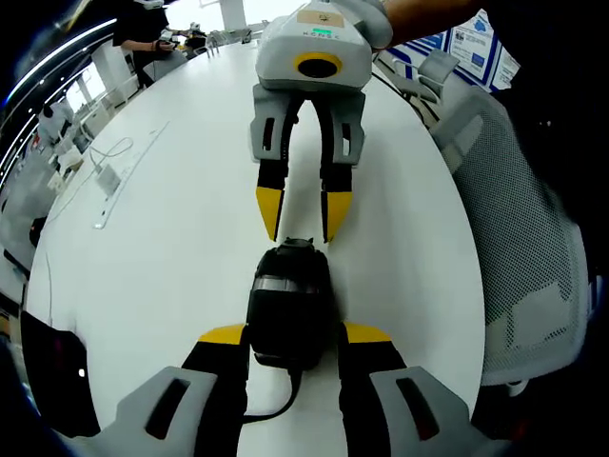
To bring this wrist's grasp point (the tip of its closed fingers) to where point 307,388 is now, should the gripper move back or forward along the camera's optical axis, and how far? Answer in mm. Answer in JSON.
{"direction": "forward", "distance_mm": 28}

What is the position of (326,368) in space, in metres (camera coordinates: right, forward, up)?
(0.025, 0.153, -0.125)

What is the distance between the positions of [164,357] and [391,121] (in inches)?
20.19

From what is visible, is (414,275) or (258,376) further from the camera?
(414,275)

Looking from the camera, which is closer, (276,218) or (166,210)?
(276,218)

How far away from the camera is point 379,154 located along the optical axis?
0.273 metres

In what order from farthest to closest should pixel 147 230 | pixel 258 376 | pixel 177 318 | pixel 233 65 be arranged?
pixel 233 65 > pixel 147 230 > pixel 177 318 > pixel 258 376

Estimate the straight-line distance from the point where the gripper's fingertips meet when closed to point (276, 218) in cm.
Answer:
9.2

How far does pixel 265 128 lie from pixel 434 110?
8.870 ft

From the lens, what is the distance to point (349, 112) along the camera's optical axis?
13.8 centimetres

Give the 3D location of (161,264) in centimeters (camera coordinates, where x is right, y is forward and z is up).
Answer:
(-17.0, 20.4, -3.9)

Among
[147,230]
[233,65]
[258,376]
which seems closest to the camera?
[258,376]

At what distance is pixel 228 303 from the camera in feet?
0.602

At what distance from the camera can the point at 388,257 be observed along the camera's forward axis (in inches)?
7.87

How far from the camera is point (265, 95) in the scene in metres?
0.131

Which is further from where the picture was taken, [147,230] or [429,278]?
[147,230]

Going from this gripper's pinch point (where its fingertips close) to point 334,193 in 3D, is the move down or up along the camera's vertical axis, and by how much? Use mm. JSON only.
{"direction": "up", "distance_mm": 90}

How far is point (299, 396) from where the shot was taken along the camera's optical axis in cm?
14.0

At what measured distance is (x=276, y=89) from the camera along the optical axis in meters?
0.125

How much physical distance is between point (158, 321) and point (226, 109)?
425 mm

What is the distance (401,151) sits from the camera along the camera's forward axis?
0.277 m

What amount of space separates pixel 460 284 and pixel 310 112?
14.53 inches

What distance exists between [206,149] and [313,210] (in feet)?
0.717

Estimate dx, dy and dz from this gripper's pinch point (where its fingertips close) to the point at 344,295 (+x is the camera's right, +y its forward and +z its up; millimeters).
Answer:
(41, 69, -3)

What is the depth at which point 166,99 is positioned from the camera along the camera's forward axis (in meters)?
0.487

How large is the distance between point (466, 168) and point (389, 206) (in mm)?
228

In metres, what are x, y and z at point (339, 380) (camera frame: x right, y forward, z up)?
(0.037, 0.147, -0.137)
